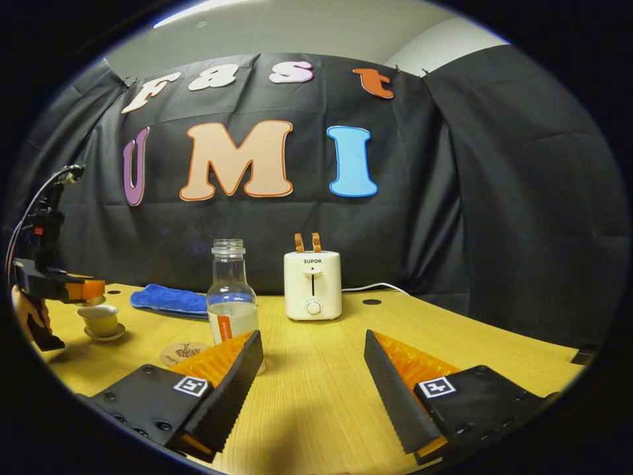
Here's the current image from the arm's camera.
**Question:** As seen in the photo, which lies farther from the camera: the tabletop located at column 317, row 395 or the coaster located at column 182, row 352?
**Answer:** coaster

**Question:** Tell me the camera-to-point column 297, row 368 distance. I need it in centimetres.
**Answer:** 24.0

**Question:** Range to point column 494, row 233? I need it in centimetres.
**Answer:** 53.4

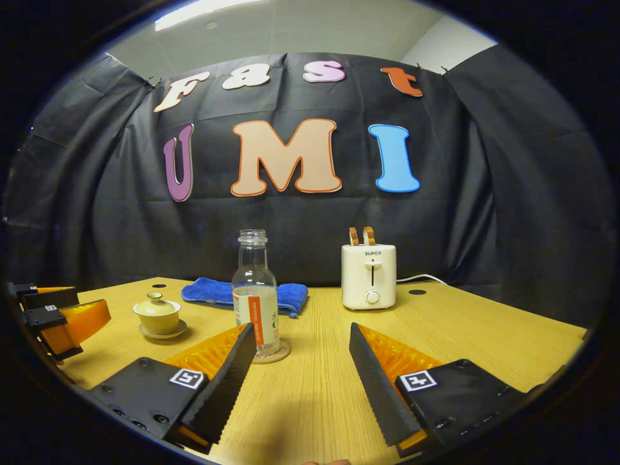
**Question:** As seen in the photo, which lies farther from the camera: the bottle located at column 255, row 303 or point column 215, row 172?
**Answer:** point column 215, row 172

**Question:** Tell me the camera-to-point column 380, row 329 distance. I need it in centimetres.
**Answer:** 33.8

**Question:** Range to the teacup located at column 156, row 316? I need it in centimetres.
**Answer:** 22.4

